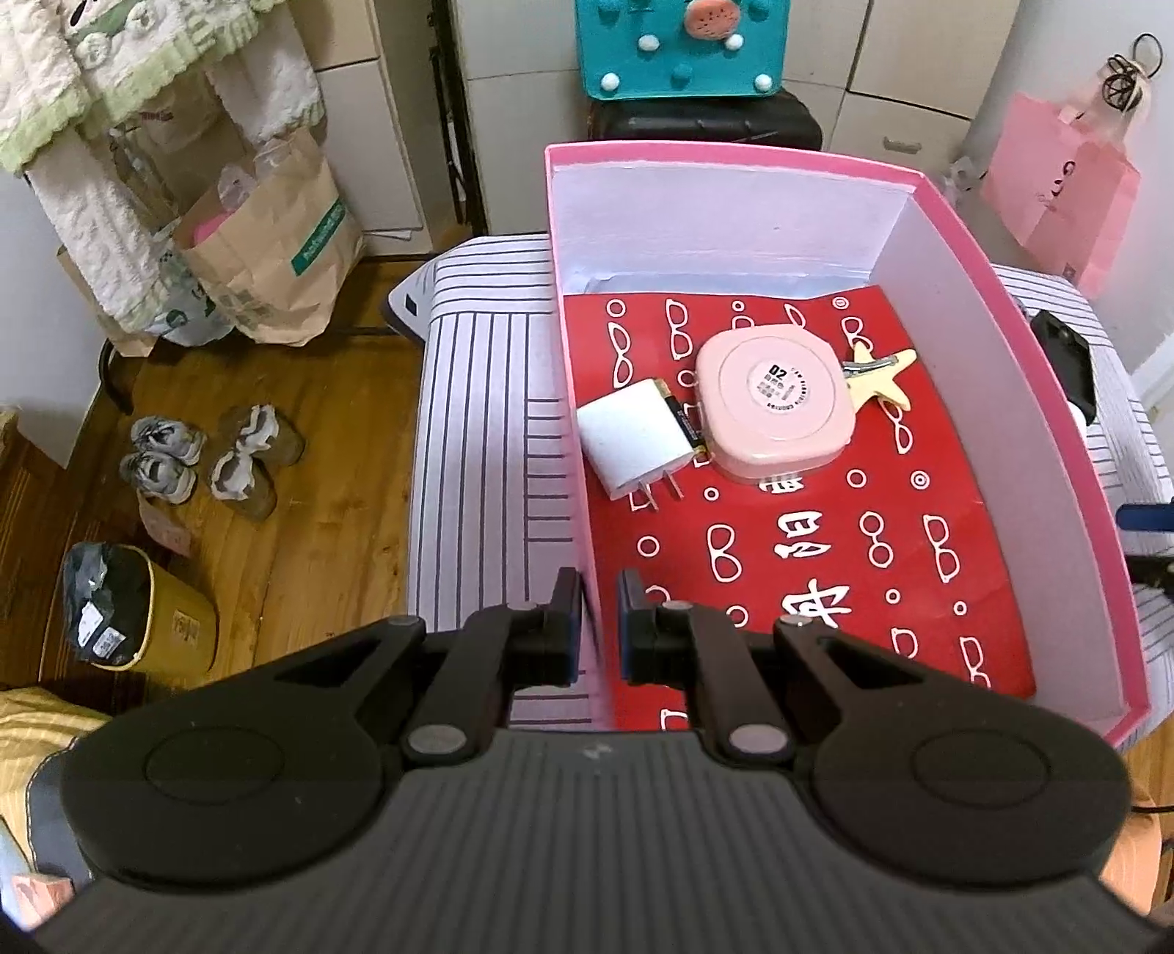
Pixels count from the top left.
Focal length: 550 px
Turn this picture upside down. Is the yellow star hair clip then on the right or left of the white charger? Left.
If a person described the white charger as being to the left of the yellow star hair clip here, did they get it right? Yes.
